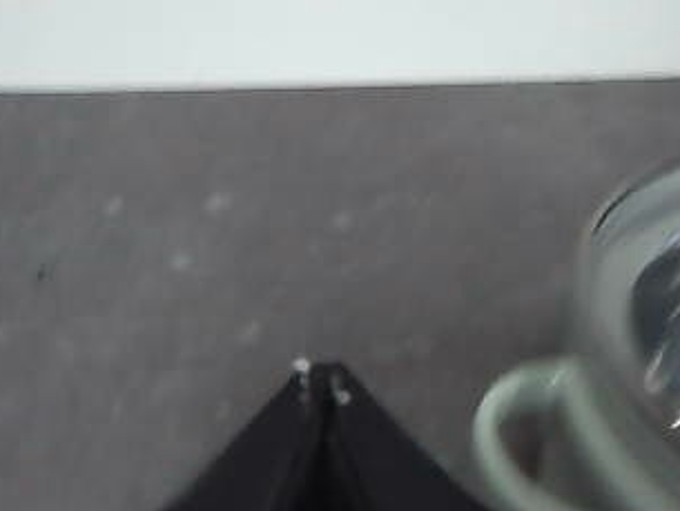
Which lies at the greater depth: the point at column 560, row 275 or the point at column 204, row 494?
=> point at column 560, row 275
camera to the point at column 250, row 507 distance pls
Give it in inches.
=> 3.7
Which is at a greater distance from the camera, the point at column 513, row 230 or the point at column 355, row 16?
=> point at column 355, row 16
How far into the scene is the point at column 462, row 456, counting from the camera in inches?
=> 17.2
How far does the point at column 41, row 97 lie from the point of view of this shot in inches?
=> 30.3
